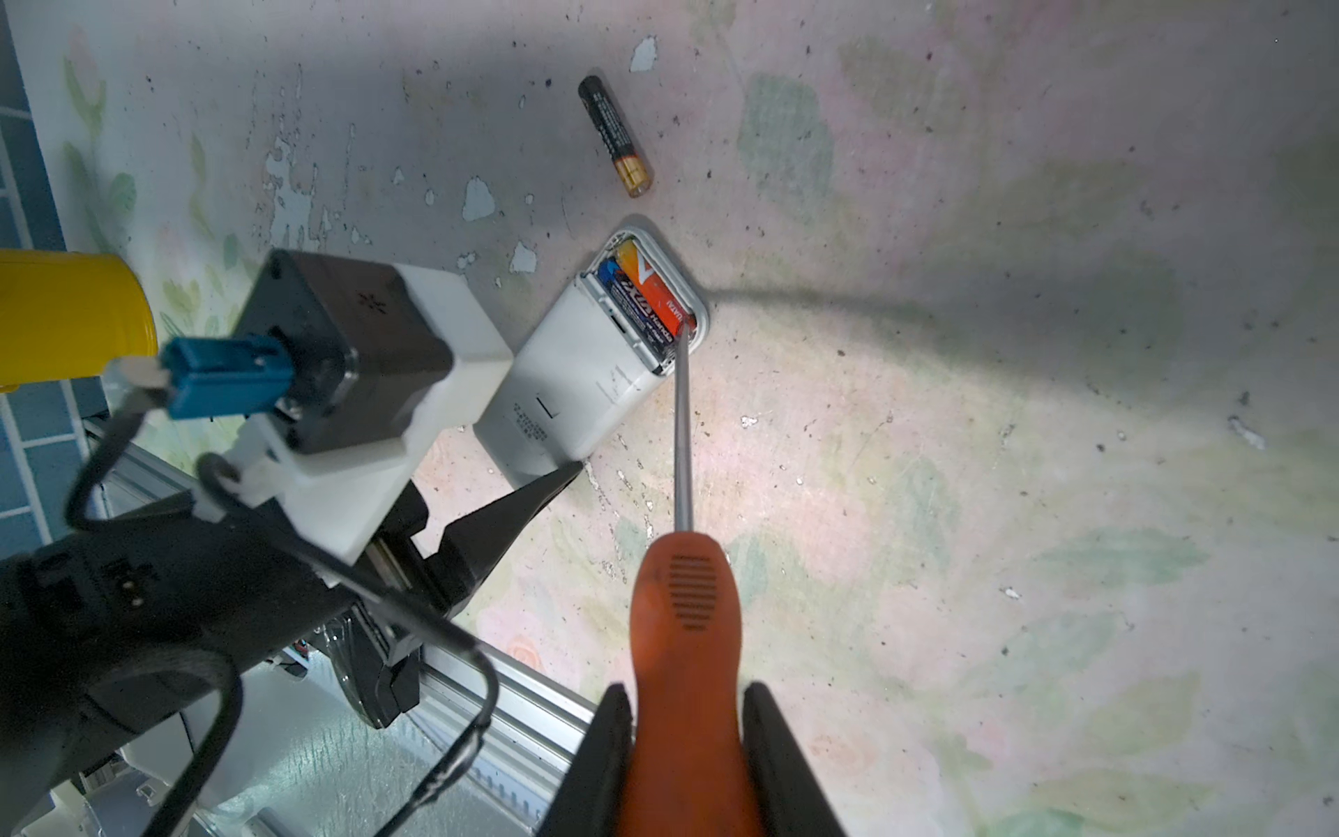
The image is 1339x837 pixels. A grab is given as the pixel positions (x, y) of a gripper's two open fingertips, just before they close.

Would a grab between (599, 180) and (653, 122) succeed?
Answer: Yes

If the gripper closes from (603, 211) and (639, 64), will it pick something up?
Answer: No

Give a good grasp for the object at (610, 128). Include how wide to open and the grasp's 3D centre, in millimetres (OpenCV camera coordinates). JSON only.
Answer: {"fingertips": [[589, 165], [649, 110]], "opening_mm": 33, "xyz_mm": [-25, -113, 190]}

